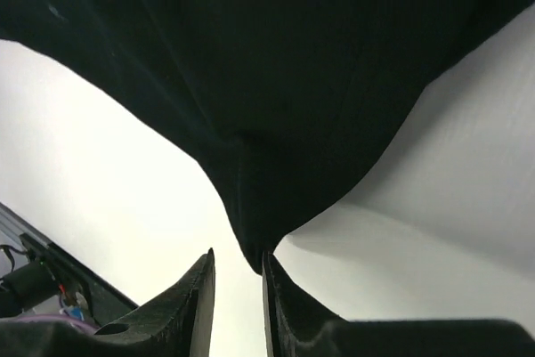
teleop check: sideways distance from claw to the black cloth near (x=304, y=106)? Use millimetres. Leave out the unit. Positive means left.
-29

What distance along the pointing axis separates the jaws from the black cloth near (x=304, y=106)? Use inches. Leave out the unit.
2.0

